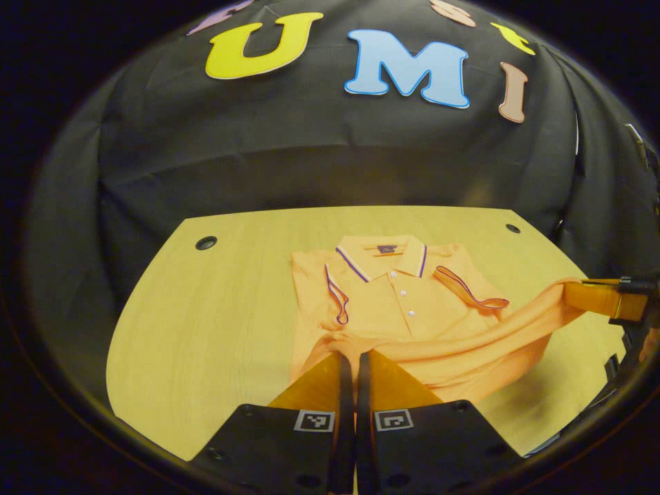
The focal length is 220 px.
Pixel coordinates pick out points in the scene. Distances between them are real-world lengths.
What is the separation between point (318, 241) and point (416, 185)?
39.9cm

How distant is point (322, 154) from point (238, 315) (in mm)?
512

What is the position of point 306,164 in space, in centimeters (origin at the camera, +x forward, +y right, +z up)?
(59.4, -7.3, 27.1)

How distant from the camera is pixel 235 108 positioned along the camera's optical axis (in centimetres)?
46.1

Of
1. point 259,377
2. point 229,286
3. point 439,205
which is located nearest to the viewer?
point 259,377

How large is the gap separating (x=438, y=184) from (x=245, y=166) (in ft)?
2.01

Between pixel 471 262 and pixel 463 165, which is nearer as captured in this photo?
pixel 471 262

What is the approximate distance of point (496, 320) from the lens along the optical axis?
0.27 meters

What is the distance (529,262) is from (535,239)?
187 mm

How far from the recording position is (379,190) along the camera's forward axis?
0.65m

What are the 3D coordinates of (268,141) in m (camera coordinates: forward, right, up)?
(0.541, -0.182, 0.340)

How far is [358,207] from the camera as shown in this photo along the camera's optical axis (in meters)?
0.62

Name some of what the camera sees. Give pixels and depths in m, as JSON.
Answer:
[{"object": "shirt", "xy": [394, 302], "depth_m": 0.330}]

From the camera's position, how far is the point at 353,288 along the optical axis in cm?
36.1

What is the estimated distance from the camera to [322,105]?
1.593 feet

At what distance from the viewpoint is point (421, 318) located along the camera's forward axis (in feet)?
0.98

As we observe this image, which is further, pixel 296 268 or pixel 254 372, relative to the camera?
pixel 296 268

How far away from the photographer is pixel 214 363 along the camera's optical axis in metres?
0.24
